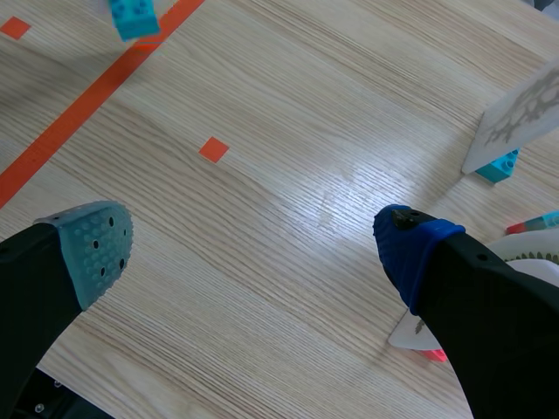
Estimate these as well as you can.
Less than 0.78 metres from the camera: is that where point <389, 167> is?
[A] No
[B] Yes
B
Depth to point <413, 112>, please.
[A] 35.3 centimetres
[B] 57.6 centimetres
A
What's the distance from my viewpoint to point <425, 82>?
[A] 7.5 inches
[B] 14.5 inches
B
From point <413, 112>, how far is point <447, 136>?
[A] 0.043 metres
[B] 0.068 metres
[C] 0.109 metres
A
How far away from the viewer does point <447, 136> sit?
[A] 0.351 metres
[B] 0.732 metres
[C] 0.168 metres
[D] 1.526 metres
A
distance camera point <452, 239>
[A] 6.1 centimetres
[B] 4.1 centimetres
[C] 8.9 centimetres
C
